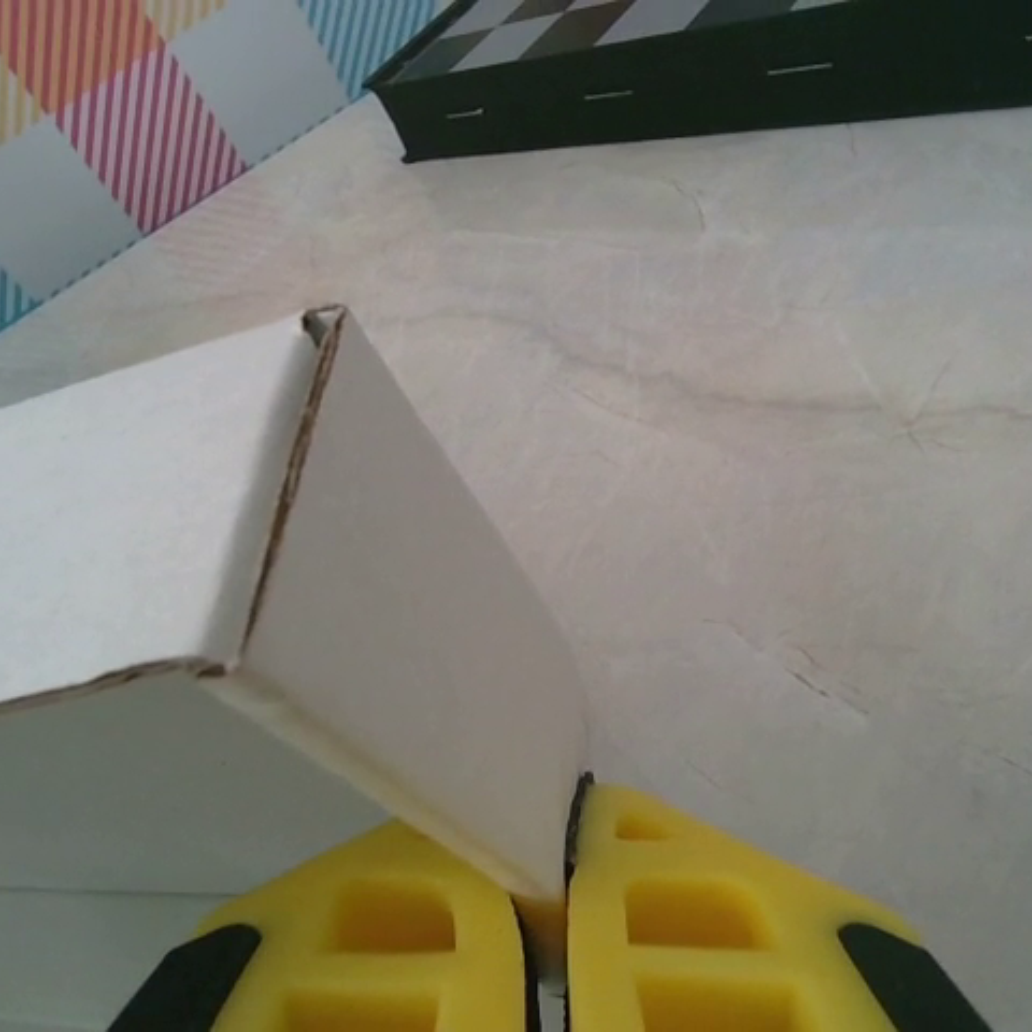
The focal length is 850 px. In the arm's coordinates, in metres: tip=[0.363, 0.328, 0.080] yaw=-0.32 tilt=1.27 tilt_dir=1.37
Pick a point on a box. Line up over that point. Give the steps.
Box: at (194, 618)
Going straight down, the gripper lands at: (545, 837)
Offset right in the image ≈ -0.002 m
Offset up in the image ≈ -0.009 m (measured parallel to the ground, though from here the point appears above the landing spot)
Image right, in the arm's axes = (cos(yaw), sin(yaw)) = (cos(-0.32), sin(-0.32)) = (0.949, -0.315)
Image up, in the arm's axes = (-sin(yaw), cos(yaw)) = (0.315, 0.949)
Move = offset right * image right + offset up * image up = -0.002 * (0.949, -0.315) + (-0.009) * (0.315, 0.949) = (-0.005, -0.008) m
Goal = tip + move = (0.363, 0.328) + (-0.005, -0.008) = (0.358, 0.320) m
Length of the move = sqrt((-0.005)^2 + (-0.008)^2) = 0.009 m
Lined up to begin with (within 0.02 m)? 0.009 < 0.02, so yes
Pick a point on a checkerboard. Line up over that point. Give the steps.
Checkerboard: at (506, 44)
Going straight down, the gripper lands at: (545, 837)
Offset right in the image ≈ -0.019 m
Offset up in the image ≈ 0.365 m
Image right, in the arm's axes = (cos(yaw), sin(yaw)) = (cos(-0.32), sin(-0.32)) = (0.949, -0.315)
Image up, in the arm's axes = (-sin(yaw), cos(yaw)) = (0.315, 0.949)
Move = offset right * image right + offset up * image up = -0.019 * (0.949, -0.315) + 0.365 * (0.315, 0.949) = (0.097, 0.352) m
Goal = tip + move = (0.363, 0.328) + (0.097, 0.352) = (0.460, 0.680) m
Length of the move = sqrt(0.097^2 + 0.352^2) = 0.365 m
Lined up to begin with (within 0.02 m)? 0.365 >= 0.02, so no
